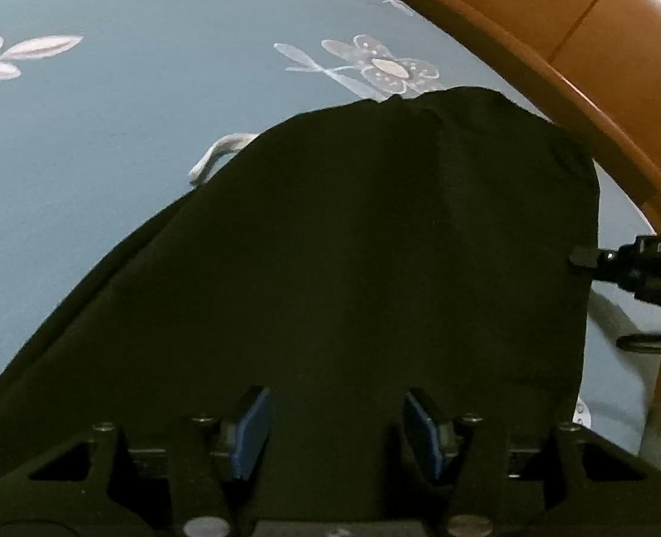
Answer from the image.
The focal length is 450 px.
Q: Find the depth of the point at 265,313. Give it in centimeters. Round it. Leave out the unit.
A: 18
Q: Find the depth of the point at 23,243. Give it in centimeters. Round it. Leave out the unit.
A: 17
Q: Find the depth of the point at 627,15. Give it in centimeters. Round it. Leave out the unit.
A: 51
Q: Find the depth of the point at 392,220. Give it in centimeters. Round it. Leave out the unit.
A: 23
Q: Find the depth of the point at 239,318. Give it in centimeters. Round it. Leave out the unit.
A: 17
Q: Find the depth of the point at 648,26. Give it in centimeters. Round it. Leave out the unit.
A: 50
